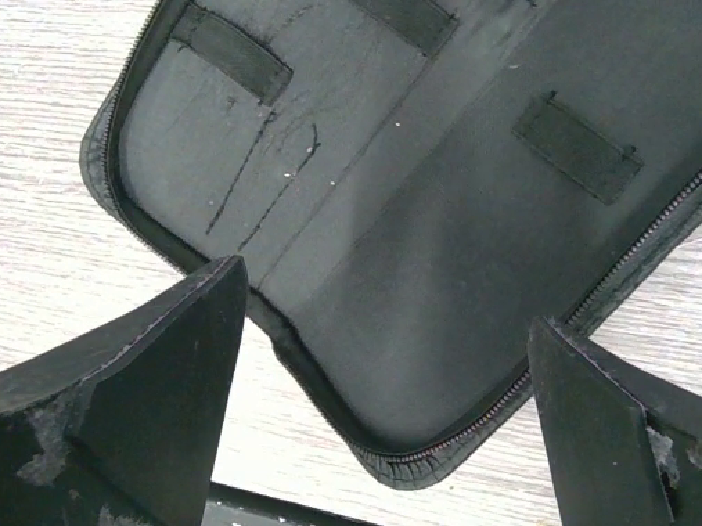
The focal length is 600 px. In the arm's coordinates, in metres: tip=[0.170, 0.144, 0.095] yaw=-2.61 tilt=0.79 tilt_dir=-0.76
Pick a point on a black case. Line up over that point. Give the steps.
Black case: pixel (435, 115)
Going straight down, the gripper lands at: (433, 287)
Gap right in the picture: about -0.003 m
Gap up in the picture: about 0.061 m
Picture right, in the arm's axes = (cos(yaw), sin(yaw)) = (cos(-2.61), sin(-2.61)) = (-0.862, -0.507)
Picture up, in the arm's axes = (-sin(yaw), cos(yaw)) = (0.507, -0.862)
Move = gap right * picture right + gap up * picture up = -0.003 * (-0.862, -0.507) + 0.061 * (0.507, -0.862) = (0.034, -0.051) m
Goal = tip + move = (0.170, 0.144) + (0.034, -0.051) = (0.204, 0.093) m
Distance to move = sqrt(0.034^2 + (-0.051)^2) = 0.061 m
Lined up before moving (within 0.02 m)? 0.061 >= 0.02, so no
